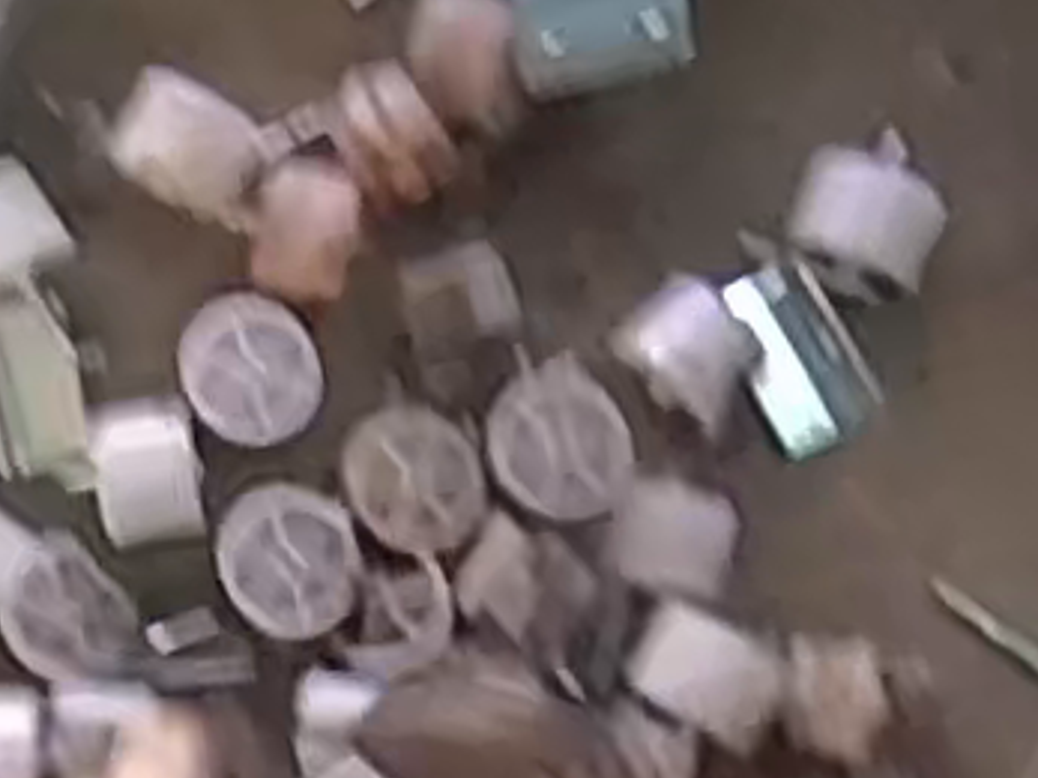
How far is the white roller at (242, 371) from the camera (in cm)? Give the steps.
Opposite edges: (253, 292), (253, 453)
True size ≈ 4.3 cm
Size in the image = 453 − 292 = 161 px
Focal length ≈ 2070 px
Distance = focal length × true size / size in the image = 2070 × 4.3 / 161 = 55.3 cm
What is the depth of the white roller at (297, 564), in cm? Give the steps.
Opposite edges: (288, 482), (288, 646)
True size ≈ 4.3 cm
Size in the image = 646 − 482 = 164 px
Distance = focal length × true size / size in the image = 2070 × 4.3 / 164 = 54.3 cm
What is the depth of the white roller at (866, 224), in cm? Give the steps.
Opposite edges: (887, 127), (887, 298)
True size ≈ 4.6 cm
Size in the image = 298 − 127 = 171 px
Distance = focal length × true size / size in the image = 2070 × 4.6 / 171 = 55.7 cm
